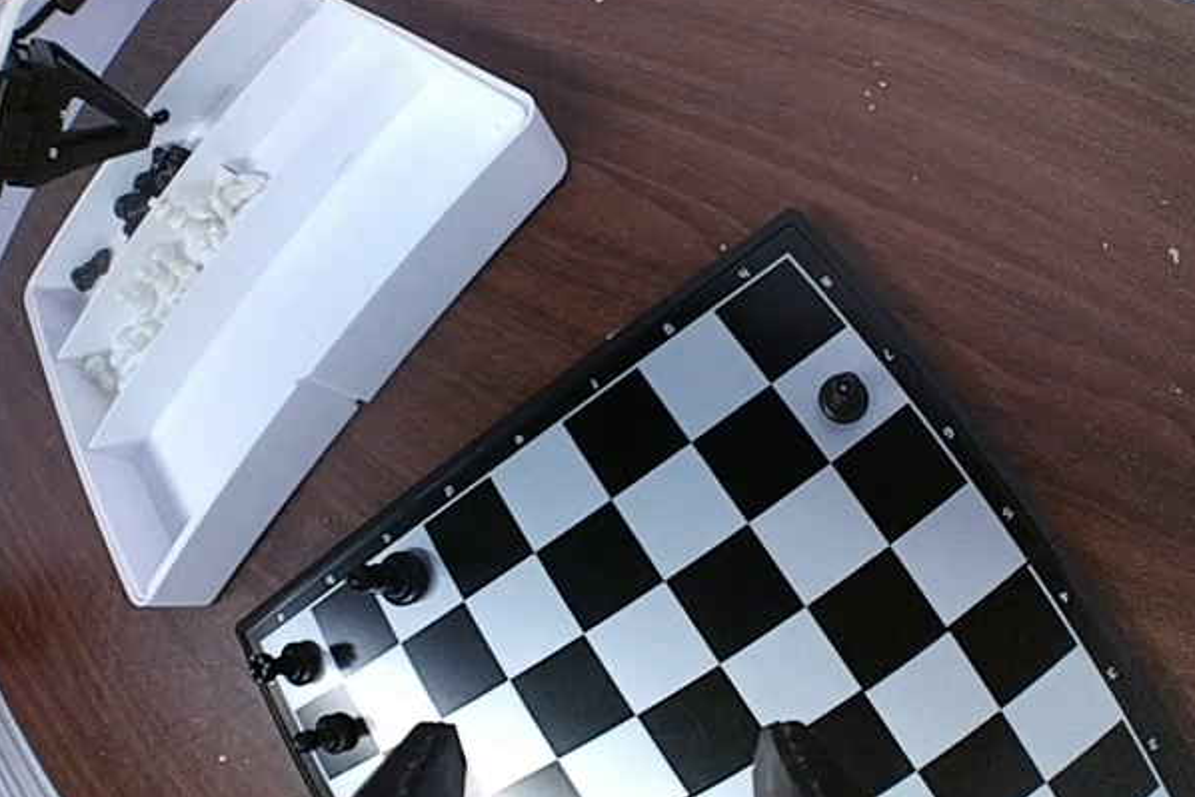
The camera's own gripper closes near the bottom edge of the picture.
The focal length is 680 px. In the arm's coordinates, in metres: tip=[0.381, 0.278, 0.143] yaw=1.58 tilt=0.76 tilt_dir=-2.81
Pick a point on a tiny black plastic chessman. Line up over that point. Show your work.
Tiny black plastic chessman: pixel (402, 578)
Where the gripper would land: (717, 675)
Error right in the picture ~ -0.106 m
Error up in the picture ~ 0.032 m
Picture right, in the arm's axes = (cos(yaw), sin(yaw)) = (cos(1.58), sin(1.58)) = (-0.009, 1.000)
Picture up, in the arm's axes = (-sin(yaw), cos(yaw)) = (-1.000, -0.009)
Move = error right * picture right + error up * picture up = -0.106 * (-0.009, 1.000) + 0.032 * (-1.000, -0.009) = (-0.031, -0.106) m
New position = tip + move = (0.381, 0.278) + (-0.031, -0.106) = (0.350, 0.172) m
Distance to move = sqrt((-0.031)**2 + (-0.106)**2) = 0.110 m
Lined up before the move (within 0.02 m)? 0.110 >= 0.02, so no
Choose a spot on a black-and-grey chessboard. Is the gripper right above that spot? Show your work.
Black-and-grey chessboard: pixel (682, 562)
Where the gripper would land: (717, 675)
Error right in the picture ~ -0.010 m
Error up in the picture ~ 0.036 m
Picture right, in the arm's axes = (cos(yaw), sin(yaw)) = (cos(1.58), sin(1.58)) = (-0.009, 1.000)
Picture up, in the arm's axes = (-sin(yaw), cos(yaw)) = (-1.000, -0.009)
Move = error right * picture right + error up * picture up = -0.010 * (-0.009, 1.000) + 0.036 * (-1.000, -0.009) = (-0.036, -0.010) m
New position = tip + move = (0.381, 0.278) + (-0.036, -0.010) = (0.345, 0.268) m
Distance to move = sqrt((-0.036)**2 + (-0.010)**2) = 0.037 m
Lined up (within 0.02 m)? 0.037 >= 0.02, so no
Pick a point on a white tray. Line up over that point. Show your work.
White tray: pixel (402, 158)
Where the gripper would land: (717, 675)
Error right in the picture ~ -0.131 m
Error up in the picture ~ 0.222 m
Picture right, in the arm's axes = (cos(yaw), sin(yaw)) = (cos(1.58), sin(1.58)) = (-0.009, 1.000)
Picture up, in the arm's axes = (-sin(yaw), cos(yaw)) = (-1.000, -0.009)
Move = error right * picture right + error up * picture up = -0.131 * (-0.009, 1.000) + 0.222 * (-1.000, -0.009) = (-0.221, -0.133) m
New position = tip + move = (0.381, 0.278) + (-0.221, -0.133) = (0.160, 0.145) m
Distance to move = sqrt((-0.221)**2 + (-0.133)**2) = 0.258 m
Lined up before the move (within 0.02 m)? 0.258 >= 0.02, so no
